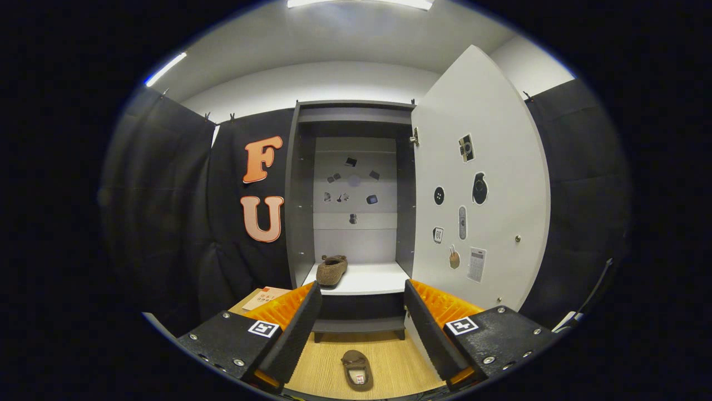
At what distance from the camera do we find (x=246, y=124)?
0.827m

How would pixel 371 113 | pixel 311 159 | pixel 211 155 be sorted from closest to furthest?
pixel 371 113 → pixel 311 159 → pixel 211 155

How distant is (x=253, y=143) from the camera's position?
0.823 m

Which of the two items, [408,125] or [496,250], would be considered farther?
[408,125]

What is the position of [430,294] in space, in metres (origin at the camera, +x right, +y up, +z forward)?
(0.051, -0.072, 0.112)

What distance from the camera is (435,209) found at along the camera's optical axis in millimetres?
336

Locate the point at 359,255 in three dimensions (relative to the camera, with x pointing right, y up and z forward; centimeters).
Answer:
(-0.6, -21.9, 71.1)

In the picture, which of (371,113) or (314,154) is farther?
(314,154)

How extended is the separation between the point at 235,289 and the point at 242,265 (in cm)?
20.6

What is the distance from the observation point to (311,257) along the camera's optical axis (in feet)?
2.076

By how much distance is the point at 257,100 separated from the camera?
878mm

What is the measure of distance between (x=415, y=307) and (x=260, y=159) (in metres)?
0.988

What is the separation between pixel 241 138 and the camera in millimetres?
823

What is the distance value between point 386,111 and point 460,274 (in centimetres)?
47.7

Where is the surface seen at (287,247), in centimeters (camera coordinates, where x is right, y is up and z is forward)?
(-17.2, -10.5, 39.4)

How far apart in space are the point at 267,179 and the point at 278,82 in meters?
0.872

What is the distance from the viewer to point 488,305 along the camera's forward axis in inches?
5.91

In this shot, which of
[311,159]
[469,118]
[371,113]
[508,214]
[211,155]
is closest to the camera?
[508,214]

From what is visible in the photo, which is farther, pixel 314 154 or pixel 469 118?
pixel 314 154

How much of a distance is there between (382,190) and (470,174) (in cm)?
51.8

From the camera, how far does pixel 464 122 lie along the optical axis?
0.688 feet

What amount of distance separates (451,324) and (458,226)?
0.716ft

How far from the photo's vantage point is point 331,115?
0.425 metres
